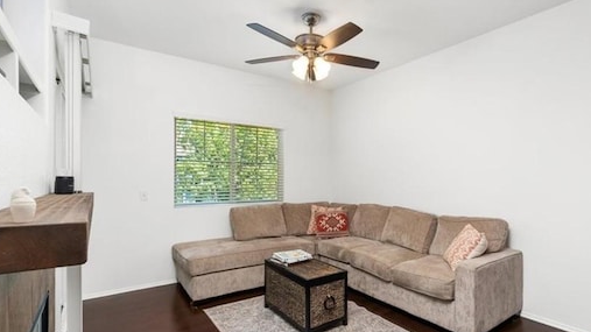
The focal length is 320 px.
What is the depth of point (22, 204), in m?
0.589
